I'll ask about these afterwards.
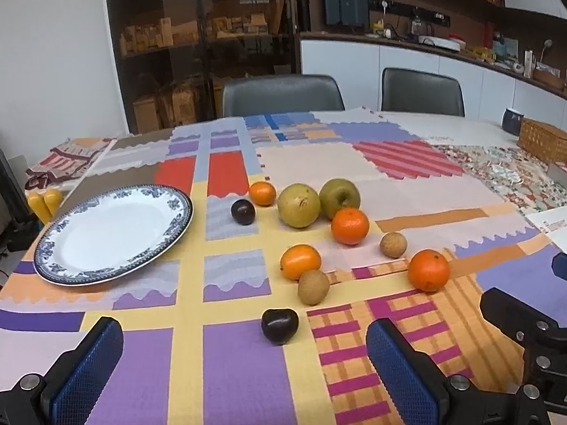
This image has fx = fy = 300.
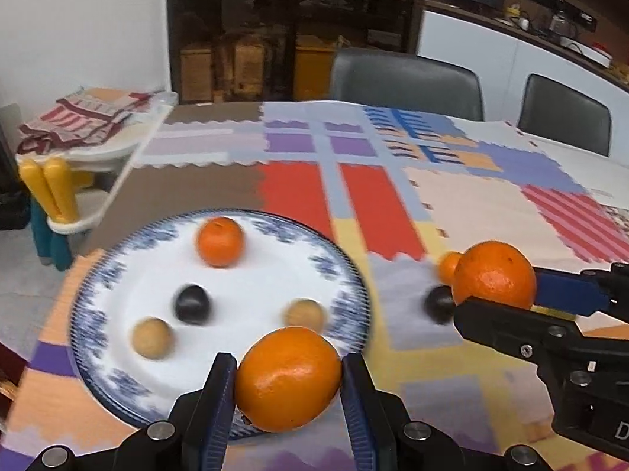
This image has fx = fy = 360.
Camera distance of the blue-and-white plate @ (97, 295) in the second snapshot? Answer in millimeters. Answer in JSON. {"answer_mm": 253}
